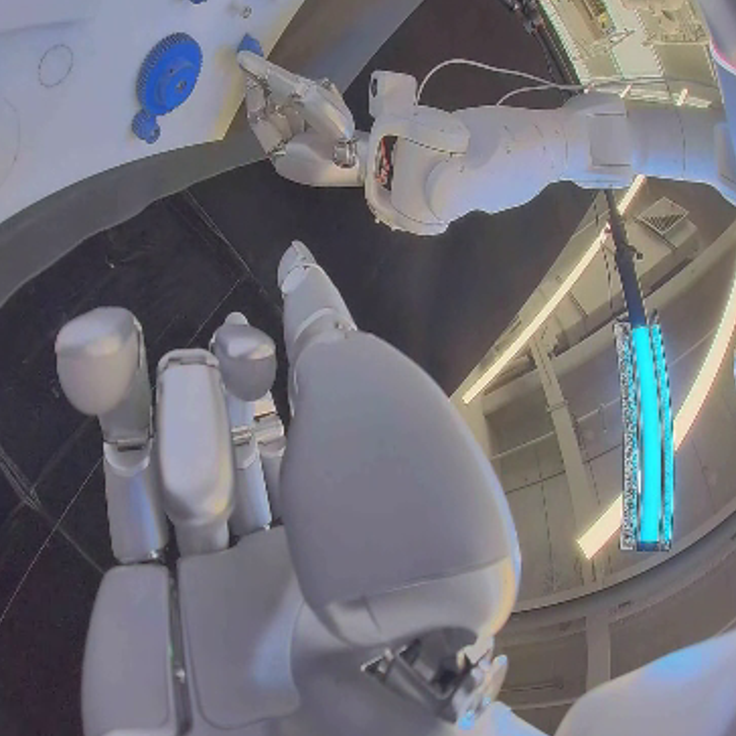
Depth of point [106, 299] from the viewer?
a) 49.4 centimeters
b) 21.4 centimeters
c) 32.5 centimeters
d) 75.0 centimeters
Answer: a) 49.4 centimeters
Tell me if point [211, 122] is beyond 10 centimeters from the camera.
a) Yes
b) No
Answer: a) Yes
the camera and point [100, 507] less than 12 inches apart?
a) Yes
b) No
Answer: b) No
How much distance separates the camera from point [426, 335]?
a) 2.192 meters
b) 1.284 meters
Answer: b) 1.284 meters
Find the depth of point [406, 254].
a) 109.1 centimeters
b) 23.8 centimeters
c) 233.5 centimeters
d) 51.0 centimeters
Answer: a) 109.1 centimeters
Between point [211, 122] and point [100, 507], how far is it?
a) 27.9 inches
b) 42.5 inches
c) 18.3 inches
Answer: a) 27.9 inches
